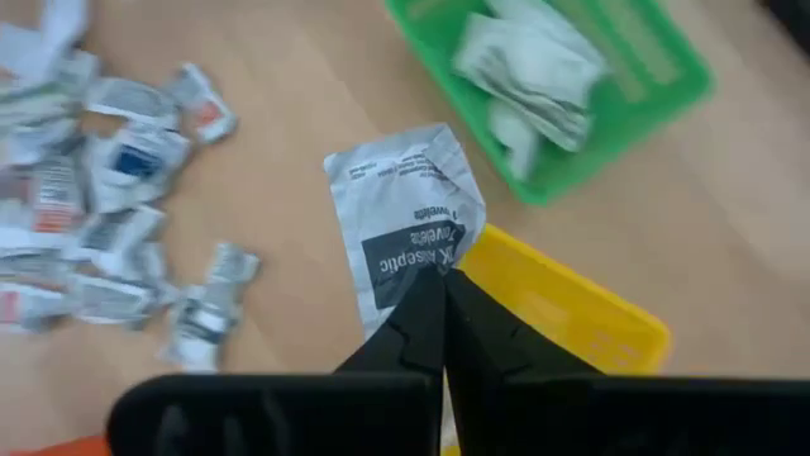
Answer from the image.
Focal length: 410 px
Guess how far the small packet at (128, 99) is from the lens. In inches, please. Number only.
10.6
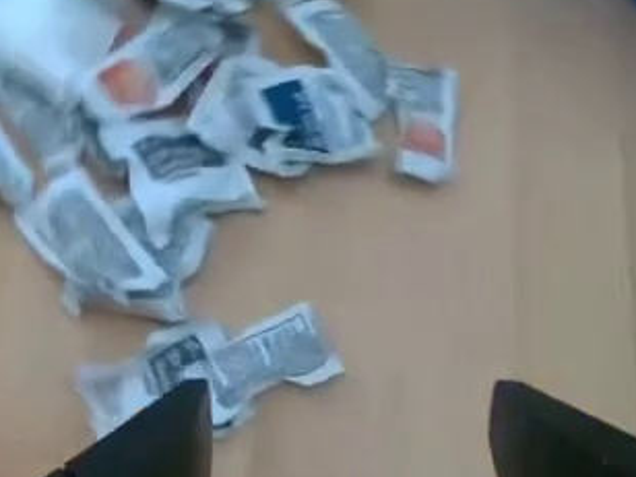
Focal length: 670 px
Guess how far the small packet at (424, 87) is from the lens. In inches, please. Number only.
10.9
